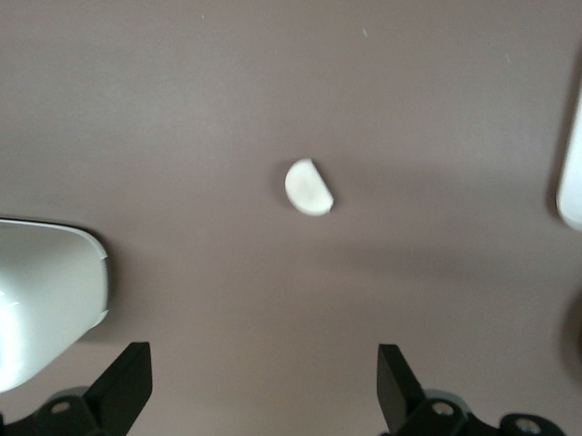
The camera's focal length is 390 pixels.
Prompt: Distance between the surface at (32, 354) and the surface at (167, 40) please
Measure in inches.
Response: ~14 in

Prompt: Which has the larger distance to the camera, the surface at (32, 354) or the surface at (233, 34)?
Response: the surface at (233, 34)

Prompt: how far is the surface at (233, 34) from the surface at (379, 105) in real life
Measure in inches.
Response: ~7 in

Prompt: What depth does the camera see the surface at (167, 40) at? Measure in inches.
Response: ~17 in

